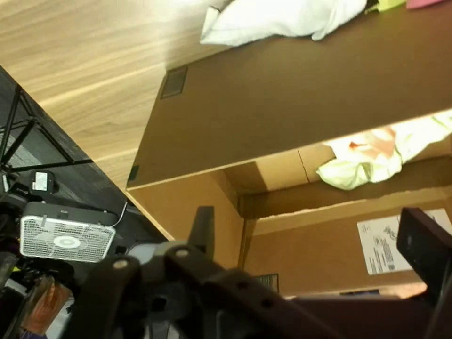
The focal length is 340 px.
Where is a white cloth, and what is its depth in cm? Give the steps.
Location: (252, 19)
Endpoints: (204, 23), (345, 23)
Size in the image = 345 - 204 = 141 px
Real size ≈ 20.4 cm
Depth = focal length × real size / size in the image = 340 × 20.4 / 141 = 49.2 cm
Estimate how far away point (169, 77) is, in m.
0.59
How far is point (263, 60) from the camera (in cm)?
50.5
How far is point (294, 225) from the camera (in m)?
0.72
